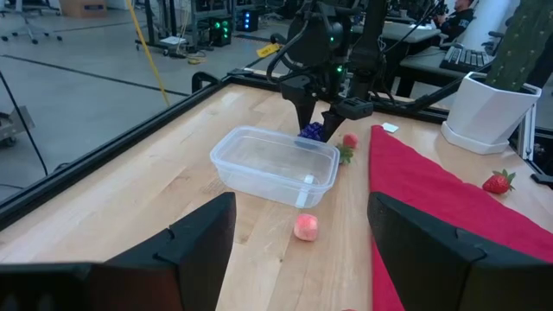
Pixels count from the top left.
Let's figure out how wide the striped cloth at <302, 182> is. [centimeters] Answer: no striped cloth visible
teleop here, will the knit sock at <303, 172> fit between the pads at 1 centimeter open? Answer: not found
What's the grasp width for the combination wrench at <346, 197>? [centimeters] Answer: can't see any combination wrench
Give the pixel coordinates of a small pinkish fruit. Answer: <307, 226>
